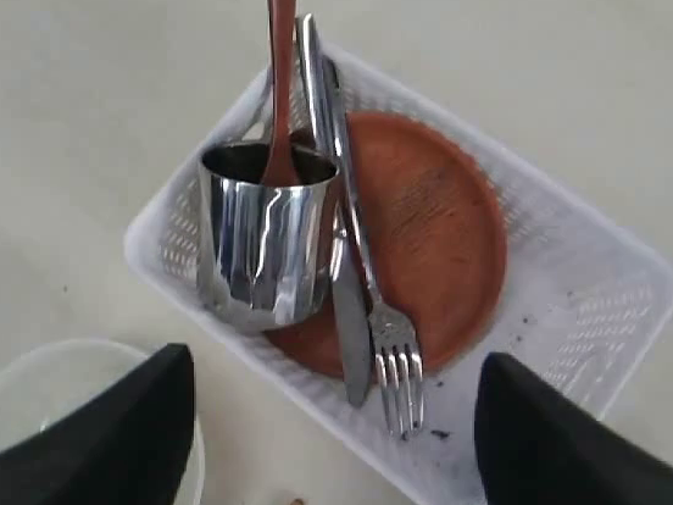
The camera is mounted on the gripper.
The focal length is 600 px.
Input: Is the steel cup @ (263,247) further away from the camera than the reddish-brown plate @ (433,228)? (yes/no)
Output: no
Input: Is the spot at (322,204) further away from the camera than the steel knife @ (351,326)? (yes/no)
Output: no
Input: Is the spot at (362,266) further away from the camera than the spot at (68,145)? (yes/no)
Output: no
